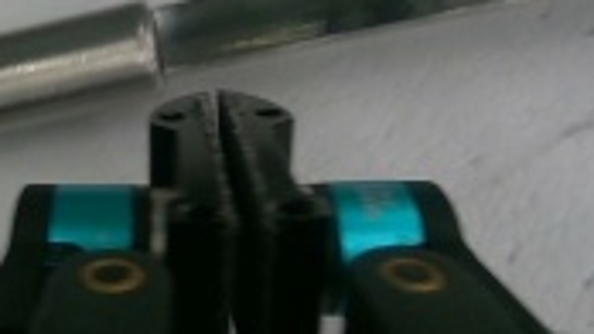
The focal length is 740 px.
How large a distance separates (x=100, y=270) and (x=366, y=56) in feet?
0.354

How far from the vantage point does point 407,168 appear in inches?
6.15

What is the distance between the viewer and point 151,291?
2.62 inches

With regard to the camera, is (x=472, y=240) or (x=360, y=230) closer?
(x=360, y=230)

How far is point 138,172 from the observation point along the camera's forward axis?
15.1cm

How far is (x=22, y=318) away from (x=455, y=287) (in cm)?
4.1

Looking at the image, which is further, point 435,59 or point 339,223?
point 435,59

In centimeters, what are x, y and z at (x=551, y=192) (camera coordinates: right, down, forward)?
(4.7, 0.5, 15.6)

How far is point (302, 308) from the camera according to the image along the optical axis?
3.13 inches

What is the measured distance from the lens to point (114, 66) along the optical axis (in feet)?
0.471

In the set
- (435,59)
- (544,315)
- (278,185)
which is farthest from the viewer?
(435,59)

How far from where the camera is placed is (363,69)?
0.541 feet

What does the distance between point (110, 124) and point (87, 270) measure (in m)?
0.091

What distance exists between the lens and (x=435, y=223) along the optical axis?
8.5 centimetres

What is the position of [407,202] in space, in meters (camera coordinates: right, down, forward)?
(0.012, 0.004, 0.086)

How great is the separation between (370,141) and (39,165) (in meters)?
0.069

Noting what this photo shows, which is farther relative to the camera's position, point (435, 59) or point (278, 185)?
point (435, 59)

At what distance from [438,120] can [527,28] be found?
0.100 feet

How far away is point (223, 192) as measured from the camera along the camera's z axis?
8.0 centimetres

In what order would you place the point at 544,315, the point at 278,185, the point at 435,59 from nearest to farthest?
1. the point at 278,185
2. the point at 544,315
3. the point at 435,59

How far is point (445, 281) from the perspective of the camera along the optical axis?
7.4 centimetres

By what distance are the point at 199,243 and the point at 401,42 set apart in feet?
0.342

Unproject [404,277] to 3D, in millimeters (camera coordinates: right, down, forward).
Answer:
(10, 10, 75)
